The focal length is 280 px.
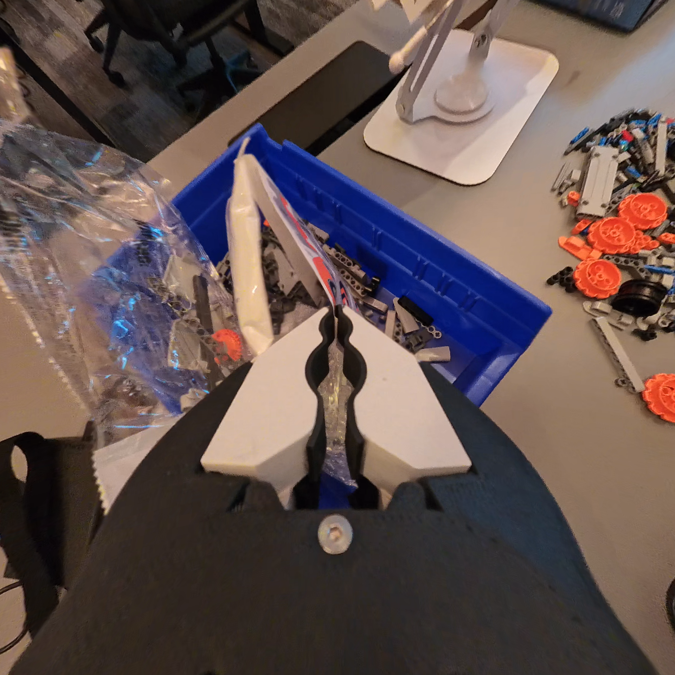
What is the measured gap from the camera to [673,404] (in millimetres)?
233

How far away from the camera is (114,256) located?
0.474ft

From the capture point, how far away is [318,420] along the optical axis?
0.075 metres

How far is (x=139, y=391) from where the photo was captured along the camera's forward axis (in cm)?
14.0

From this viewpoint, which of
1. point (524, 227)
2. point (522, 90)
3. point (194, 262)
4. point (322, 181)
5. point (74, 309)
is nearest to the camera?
point (74, 309)

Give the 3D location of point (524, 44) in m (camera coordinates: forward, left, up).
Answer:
(0.372, -0.246, 0.384)

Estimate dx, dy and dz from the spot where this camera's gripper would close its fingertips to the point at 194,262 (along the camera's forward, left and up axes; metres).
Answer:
(0.044, 0.099, 0.037)

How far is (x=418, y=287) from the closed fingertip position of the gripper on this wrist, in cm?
13.1

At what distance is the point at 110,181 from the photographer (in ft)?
0.509

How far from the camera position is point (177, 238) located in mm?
189

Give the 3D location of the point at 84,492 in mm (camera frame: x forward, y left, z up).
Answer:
(225, 201, -123)

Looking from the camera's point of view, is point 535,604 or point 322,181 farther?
point 322,181

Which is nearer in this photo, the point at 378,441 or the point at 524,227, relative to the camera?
the point at 378,441

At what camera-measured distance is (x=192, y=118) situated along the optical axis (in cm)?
145.2

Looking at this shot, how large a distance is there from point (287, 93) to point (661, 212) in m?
0.465

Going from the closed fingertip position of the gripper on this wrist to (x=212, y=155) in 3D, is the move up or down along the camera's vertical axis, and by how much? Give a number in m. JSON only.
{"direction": "up", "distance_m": 0.232}

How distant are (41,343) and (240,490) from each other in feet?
0.368

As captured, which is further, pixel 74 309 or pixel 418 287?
pixel 418 287

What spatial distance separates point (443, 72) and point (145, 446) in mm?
511

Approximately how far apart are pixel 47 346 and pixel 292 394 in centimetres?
10.5

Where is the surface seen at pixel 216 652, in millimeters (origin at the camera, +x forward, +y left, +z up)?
(38, 16, -42)

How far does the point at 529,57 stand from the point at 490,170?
0.184m

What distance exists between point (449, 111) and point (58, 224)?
408 mm

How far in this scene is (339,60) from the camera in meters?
0.406

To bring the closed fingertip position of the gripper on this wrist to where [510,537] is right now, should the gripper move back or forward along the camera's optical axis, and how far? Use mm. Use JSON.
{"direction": "back", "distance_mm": 100}

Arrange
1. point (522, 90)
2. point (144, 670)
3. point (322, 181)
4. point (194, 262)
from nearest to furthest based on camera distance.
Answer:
point (144, 670) → point (194, 262) → point (322, 181) → point (522, 90)

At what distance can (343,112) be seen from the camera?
1.243 ft
